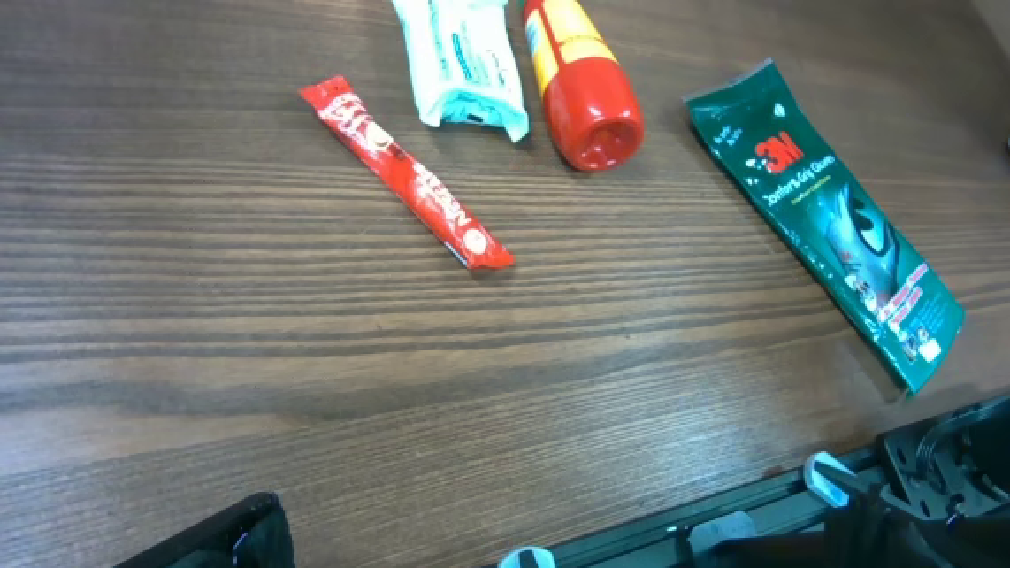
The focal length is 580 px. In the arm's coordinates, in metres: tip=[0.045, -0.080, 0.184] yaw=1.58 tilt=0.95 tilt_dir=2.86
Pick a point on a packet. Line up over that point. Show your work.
Packet: at (807, 195)
Going straight down, the gripper lands at: (397, 562)
Offset right in the picture ≈ 0.285 m
Offset up in the picture ≈ 0.282 m
Picture right, in the arm's axes = (cos(yaw), sin(yaw)) = (cos(1.58), sin(1.58)) = (-0.009, 1.000)
Picture up, in the arm's axes = (-sin(yaw), cos(yaw)) = (-1.000, -0.009)
Move = offset right × picture right + offset up × picture up = 0.285 × (-0.009, 1.000) + 0.282 × (-1.000, -0.009) = (-0.285, 0.282) m
Target = tip + move = (0.045, -0.080) + (-0.285, 0.282) = (-0.240, 0.202) m
Length of the move = √((-0.285)² + 0.282²) = 0.401 m
Lined up already (within 0.02 m)? 0.401 ≥ 0.02, so no
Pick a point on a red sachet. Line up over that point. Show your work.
Red sachet: at (411, 179)
Going straight down, the gripper lands at: (397, 562)
Offset right in the picture ≈ -0.022 m, after correcting for the viewing angle (in raw pixels, the point is right of the landing spot)
Offset up in the picture ≈ 0.202 m
Picture right, in the arm's axes = (cos(yaw), sin(yaw)) = (cos(1.58), sin(1.58)) = (-0.009, 1.000)
Picture up, in the arm's axes = (-sin(yaw), cos(yaw)) = (-1.000, -0.009)
Move = offset right × picture right + offset up × picture up = -0.022 × (-0.009, 1.000) + 0.202 × (-1.000, -0.009) = (-0.202, -0.024) m
Target = tip + move = (0.045, -0.080) + (-0.202, -0.024) = (-0.157, -0.104) m
Length of the move = √((-0.202)² + (-0.024)²) = 0.203 m
Lined up already (within 0.02 m)? 0.203 ≥ 0.02, so no
